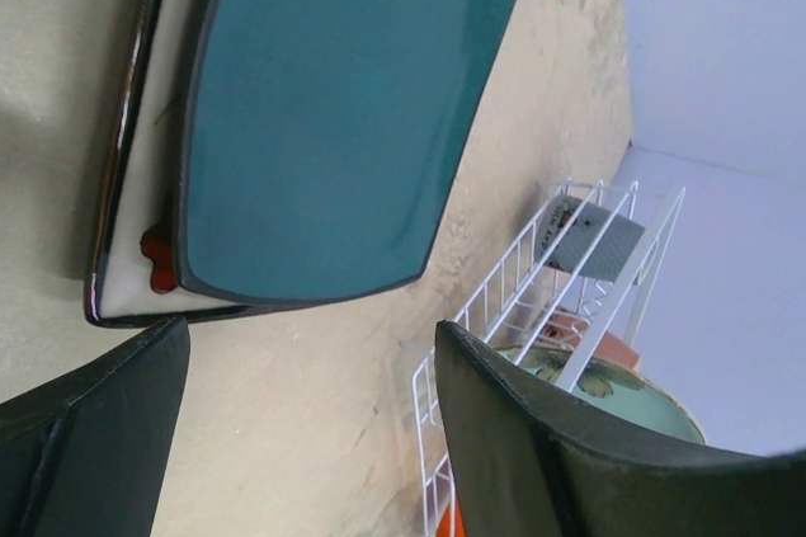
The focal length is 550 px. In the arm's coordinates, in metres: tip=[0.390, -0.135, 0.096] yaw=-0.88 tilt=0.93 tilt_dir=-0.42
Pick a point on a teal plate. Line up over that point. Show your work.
Teal plate: pixel (358, 17)
Where the gripper would land: (195, 268)
Gap right in the picture ≈ 0.086 m
Gap up in the picture ≈ 0.069 m
Picture right, in the arm's axes = (cos(yaw), sin(yaw)) = (cos(-0.88), sin(-0.88)) = (0.637, -0.771)
Picture up, in the arm's axes = (-sin(yaw), cos(yaw)) = (0.771, 0.637)
Move = gap right × picture right + gap up × picture up = 0.086 × (0.637, -0.771) + 0.069 × (0.771, 0.637) = (0.108, -0.022) m
Target = tip + move = (0.390, -0.135) + (0.108, -0.022) = (0.498, -0.157) m
Distance to move = √(0.108² + (-0.022)²) = 0.110 m
Lined up before the move (within 0.02 m)? 0.110 ≥ 0.02, so no
